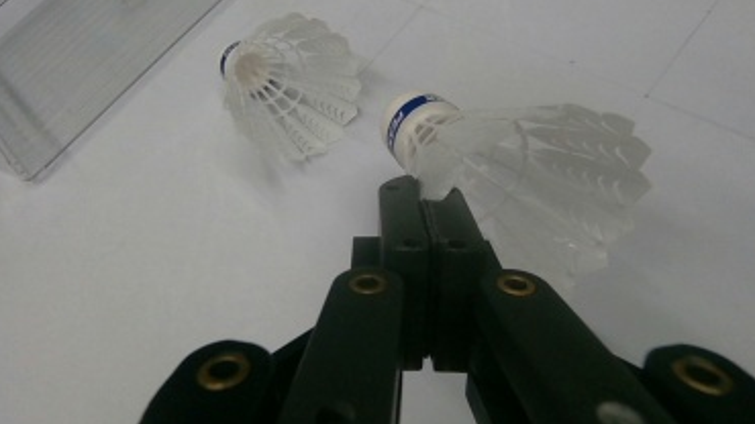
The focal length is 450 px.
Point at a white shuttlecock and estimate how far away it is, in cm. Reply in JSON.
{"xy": [290, 68], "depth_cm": 23.5}
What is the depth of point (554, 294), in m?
0.073
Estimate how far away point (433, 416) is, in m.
0.153
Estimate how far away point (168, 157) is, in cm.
23.6
